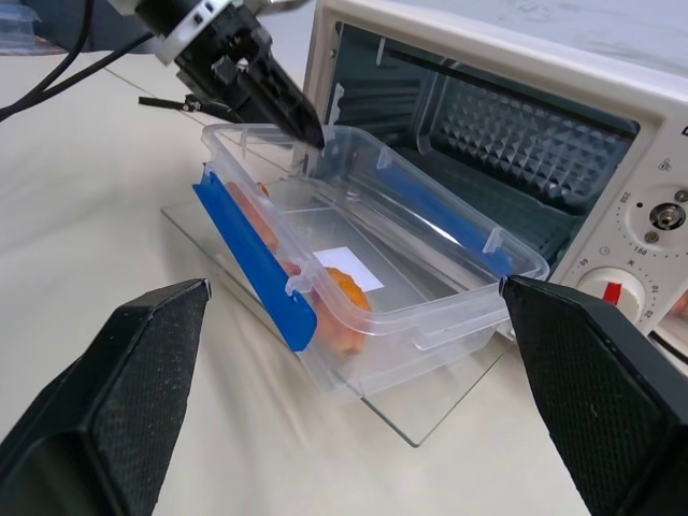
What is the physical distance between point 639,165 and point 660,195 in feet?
0.066

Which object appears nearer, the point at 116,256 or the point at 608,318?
the point at 608,318

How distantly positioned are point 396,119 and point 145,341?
43.3 centimetres

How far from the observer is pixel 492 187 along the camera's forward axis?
41.8 cm

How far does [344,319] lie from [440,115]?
0.304 m

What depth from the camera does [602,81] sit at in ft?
0.793

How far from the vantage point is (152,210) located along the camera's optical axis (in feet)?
1.222

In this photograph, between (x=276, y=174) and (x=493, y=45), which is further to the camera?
(x=276, y=174)

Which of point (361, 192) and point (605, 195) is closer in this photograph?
point (605, 195)

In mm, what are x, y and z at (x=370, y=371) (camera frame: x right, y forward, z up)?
(17, 220, -60)

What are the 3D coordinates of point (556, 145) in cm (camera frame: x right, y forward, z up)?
(17.3, 33.3, 8.7)

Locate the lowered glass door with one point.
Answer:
(430, 413)

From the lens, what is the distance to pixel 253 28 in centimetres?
25.3

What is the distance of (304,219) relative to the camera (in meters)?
0.346

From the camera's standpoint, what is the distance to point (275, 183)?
35.8cm

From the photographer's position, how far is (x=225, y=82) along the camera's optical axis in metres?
0.270

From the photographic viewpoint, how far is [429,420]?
24.6 cm

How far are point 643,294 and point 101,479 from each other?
28.4cm
